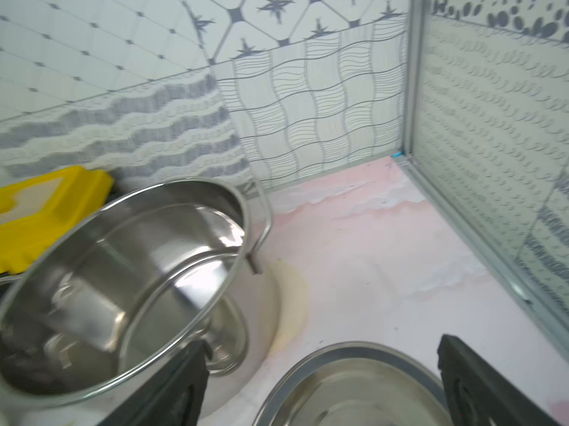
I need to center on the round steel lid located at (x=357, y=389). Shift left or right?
right
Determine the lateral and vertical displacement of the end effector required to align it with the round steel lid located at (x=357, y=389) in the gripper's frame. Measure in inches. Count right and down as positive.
(1.6, 8.7)
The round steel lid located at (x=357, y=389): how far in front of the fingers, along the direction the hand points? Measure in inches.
4.4
